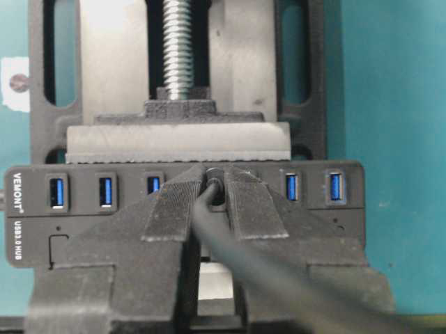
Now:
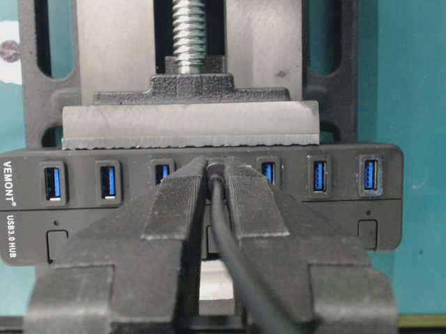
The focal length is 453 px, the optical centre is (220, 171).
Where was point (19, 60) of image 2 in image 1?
[27, 91]
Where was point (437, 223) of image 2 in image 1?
[404, 237]
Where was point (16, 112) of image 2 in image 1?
[22, 136]
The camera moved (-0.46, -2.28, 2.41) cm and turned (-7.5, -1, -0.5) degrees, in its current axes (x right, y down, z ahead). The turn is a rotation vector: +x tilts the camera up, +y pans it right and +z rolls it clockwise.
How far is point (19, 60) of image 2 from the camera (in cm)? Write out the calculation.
Same point in image 1: (27, 91)
Lens distortion: small
Corrected for the turn = (27, 91) rotated by (7.5, 1, 0.5) degrees = (31, 27)
Shift in y = 27 − 60 = -33 px
Pixels from centre = 27 − 171 = -144 px
Depth = (focal length × move down − pixels from centre × move ahead) / shift = (453 × (-2.28) − (-144) × 2.41) / (-33) = (-1032.84 − (-347.04)) / (-33) = -685.8 / (-33) = 20.8 cm
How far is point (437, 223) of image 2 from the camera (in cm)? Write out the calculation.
Same point in image 1: (404, 237)
Lens distortion: small
Corrected for the turn = (404, 237) rotated by (7.5, 1, 0.5) degrees = (411, 179)
Shift in y = 179 − 223 = -44 px
Pixels from centre = 179 − 171 = 8 px
Depth = (focal length × move down − pixels from centre × move ahead) / shift = (453 × (-2.28) − 8 × 2.41) / (-44) = (-1032.84 − 19.28) / (-44) = -1052.12 / (-44) = 23.9 cm
